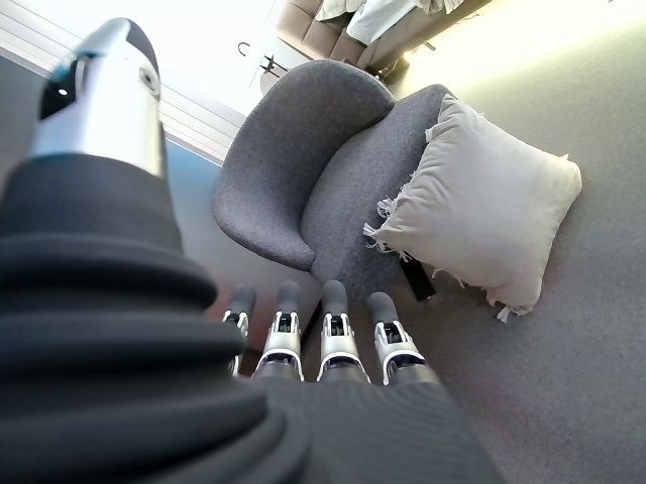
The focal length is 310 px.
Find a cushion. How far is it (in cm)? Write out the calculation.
Location: (482, 206)
Opposite edges: (447, 270), (519, 141)
Span in pixels = sqrt((519 - 447)**2 + (270 - 141)**2) = 148 px
Actual span ~ 33.1 cm
Distance = focal length * actual span / span in pixels = 310 * 33.1 / 148 = 69.3 cm
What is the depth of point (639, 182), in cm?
66.1
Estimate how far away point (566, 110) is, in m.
0.88
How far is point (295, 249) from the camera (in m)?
0.96
